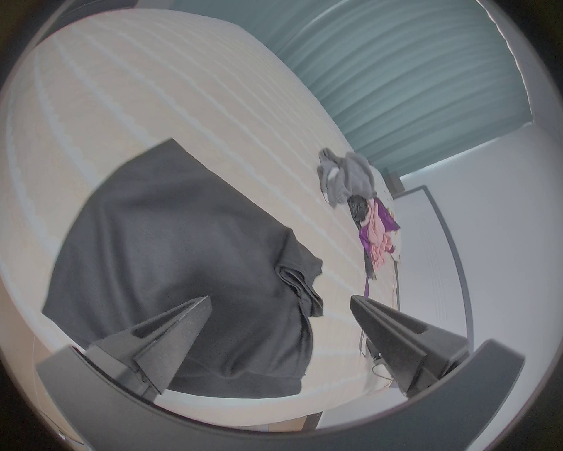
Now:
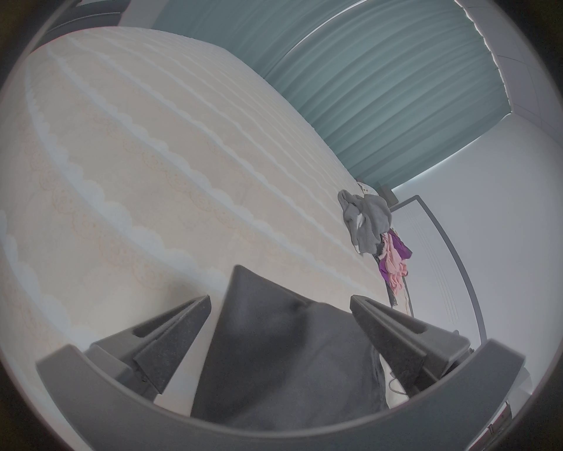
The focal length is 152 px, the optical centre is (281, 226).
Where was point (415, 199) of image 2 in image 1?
[422, 189]
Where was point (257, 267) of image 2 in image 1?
[187, 149]
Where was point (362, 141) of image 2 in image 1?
[372, 123]
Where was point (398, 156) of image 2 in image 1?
[409, 143]
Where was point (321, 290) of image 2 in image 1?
[251, 194]
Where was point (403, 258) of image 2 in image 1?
[388, 230]
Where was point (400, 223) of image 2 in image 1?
[402, 211]
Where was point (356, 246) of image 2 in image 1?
[325, 194]
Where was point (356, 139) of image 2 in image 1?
[366, 121]
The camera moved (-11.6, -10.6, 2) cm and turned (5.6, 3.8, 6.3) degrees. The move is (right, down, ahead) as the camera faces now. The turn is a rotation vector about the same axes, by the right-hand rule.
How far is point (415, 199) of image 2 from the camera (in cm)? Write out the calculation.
Same point in image 1: (422, 189)
Lens distortion: too large to triangulate
Depth ≈ 112.2 cm
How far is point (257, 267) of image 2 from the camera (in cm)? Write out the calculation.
Same point in image 1: (187, 149)
Lens distortion: too large to triangulate
Depth ≈ 14.0 cm
